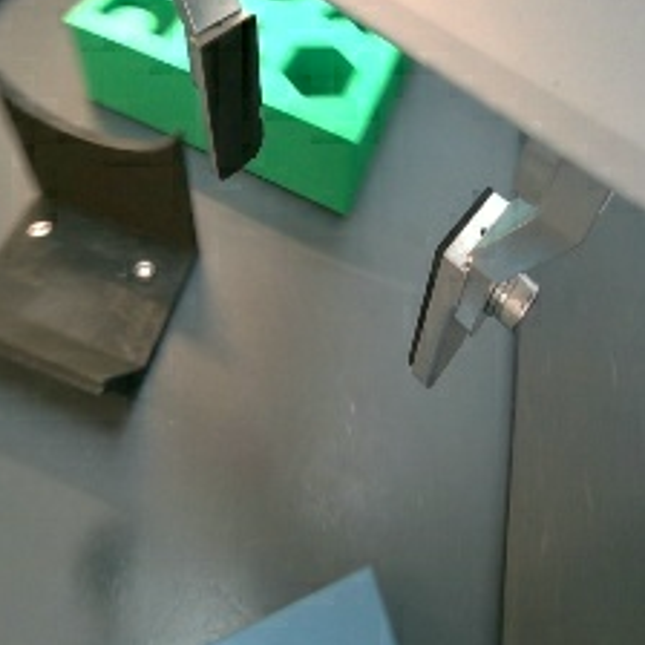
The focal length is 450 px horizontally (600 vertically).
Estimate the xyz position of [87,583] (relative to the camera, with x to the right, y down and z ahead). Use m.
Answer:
(-0.110, 0.092, 0.204)

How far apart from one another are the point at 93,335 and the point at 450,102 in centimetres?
31.9

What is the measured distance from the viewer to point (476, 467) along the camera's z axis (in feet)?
0.809

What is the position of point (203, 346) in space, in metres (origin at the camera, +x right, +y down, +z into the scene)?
(-0.071, 0.011, 0.265)

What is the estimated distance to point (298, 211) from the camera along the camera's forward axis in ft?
1.055

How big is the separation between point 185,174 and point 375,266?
13.0cm

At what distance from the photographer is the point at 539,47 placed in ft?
0.211

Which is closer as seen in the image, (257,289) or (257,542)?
(257,542)

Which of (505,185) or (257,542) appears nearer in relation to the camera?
(257,542)

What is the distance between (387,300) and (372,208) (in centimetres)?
6.3

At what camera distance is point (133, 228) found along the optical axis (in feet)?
0.945

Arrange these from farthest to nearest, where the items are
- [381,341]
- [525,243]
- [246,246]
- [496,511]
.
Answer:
[246,246]
[381,341]
[496,511]
[525,243]

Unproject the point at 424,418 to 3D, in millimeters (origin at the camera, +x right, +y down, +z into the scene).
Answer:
(58, 41, 257)

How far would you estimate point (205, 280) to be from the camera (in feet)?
0.943

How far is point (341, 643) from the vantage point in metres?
0.175

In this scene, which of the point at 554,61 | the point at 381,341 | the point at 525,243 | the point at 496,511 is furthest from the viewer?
the point at 381,341

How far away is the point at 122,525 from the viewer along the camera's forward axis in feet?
0.711

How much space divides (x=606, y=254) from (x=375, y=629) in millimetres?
205

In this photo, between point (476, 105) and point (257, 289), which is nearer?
point (257, 289)

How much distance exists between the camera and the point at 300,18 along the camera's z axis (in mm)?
343

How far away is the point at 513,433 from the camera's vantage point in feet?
0.845

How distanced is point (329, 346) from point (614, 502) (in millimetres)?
151

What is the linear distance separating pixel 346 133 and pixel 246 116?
142mm
